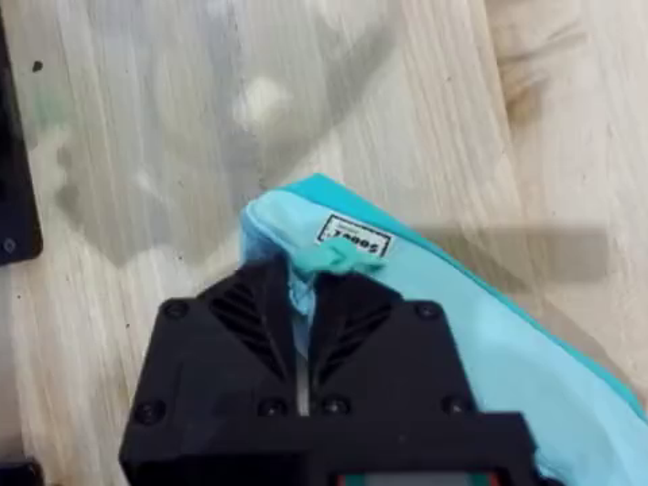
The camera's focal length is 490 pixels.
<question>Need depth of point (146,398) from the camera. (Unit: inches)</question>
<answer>5.1 inches</answer>
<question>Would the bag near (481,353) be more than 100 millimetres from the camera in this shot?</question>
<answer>yes</answer>
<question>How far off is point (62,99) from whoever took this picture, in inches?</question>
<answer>11.9 inches</answer>
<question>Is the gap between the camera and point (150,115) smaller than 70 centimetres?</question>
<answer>yes</answer>
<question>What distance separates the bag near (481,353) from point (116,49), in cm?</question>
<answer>26.8 centimetres</answer>
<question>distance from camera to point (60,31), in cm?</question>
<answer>30.0 centimetres</answer>
